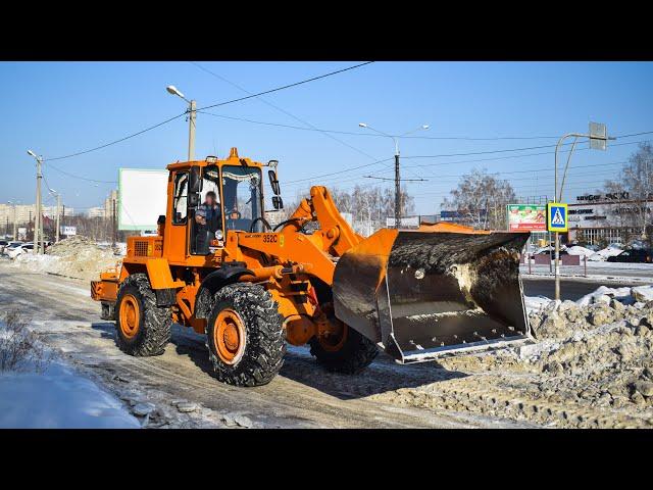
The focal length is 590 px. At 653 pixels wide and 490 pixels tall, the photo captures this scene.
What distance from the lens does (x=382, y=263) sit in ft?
20.7

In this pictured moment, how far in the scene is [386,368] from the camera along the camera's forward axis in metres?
8.70

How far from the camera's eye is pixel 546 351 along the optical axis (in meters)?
8.72

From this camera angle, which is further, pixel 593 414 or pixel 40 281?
pixel 40 281

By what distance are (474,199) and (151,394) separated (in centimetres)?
5913

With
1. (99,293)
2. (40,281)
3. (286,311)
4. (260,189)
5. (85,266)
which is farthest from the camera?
(85,266)

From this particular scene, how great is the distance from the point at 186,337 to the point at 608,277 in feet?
82.7

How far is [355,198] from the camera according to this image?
259ft

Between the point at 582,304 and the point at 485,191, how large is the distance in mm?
53424

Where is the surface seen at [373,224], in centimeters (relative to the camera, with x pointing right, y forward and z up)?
(593, 7431, 261)

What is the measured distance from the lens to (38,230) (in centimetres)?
4541

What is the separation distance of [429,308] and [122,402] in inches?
142

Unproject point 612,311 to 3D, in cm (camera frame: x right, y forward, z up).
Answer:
(480, 998, -112)

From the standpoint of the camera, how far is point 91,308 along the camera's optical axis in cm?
1602

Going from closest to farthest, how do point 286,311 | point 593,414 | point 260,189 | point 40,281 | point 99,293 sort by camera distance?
1. point 593,414
2. point 286,311
3. point 260,189
4. point 99,293
5. point 40,281

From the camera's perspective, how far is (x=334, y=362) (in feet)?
27.5

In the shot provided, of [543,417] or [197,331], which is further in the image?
[197,331]

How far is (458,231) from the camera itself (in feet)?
22.6

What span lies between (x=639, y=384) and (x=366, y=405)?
3097 millimetres

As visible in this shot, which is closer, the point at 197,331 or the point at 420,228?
the point at 420,228

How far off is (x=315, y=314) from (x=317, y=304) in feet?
0.43

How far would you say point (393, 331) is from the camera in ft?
20.2

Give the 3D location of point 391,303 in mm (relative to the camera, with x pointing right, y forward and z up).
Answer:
(737, 6766, -667)
